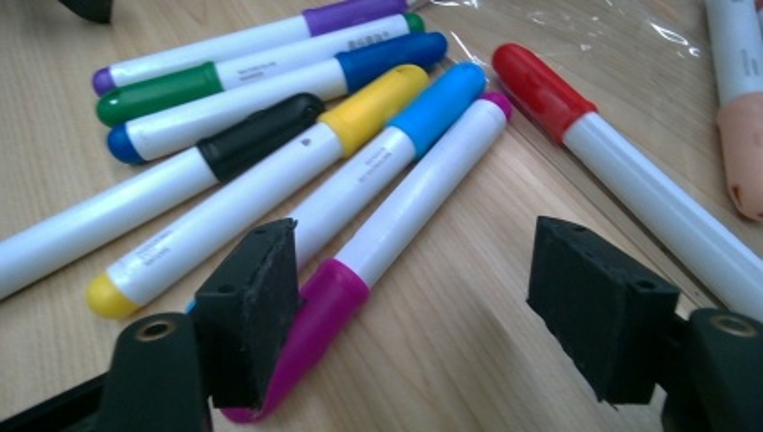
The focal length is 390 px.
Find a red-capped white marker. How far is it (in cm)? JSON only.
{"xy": [621, 170], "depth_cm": 12.8}
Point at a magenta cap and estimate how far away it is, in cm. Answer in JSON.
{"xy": [317, 315], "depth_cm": 10.5}
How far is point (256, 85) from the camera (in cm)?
14.8
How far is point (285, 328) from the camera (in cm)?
8.1
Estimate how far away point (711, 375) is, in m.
0.052
